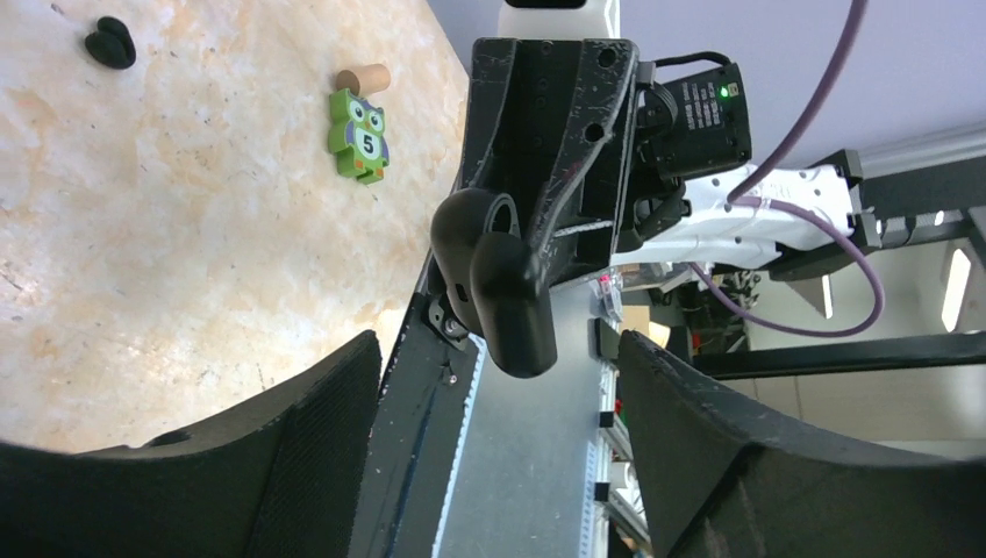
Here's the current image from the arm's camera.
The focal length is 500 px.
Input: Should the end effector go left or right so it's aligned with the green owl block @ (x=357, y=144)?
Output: Left.
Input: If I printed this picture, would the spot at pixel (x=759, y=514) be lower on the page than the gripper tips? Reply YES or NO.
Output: YES.
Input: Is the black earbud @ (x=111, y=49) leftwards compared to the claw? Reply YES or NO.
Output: YES.
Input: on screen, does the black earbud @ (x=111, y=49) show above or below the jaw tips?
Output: Above.
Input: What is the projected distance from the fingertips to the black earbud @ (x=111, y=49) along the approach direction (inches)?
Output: 7.1 in.
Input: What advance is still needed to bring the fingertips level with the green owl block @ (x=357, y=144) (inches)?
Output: 10.6 in.
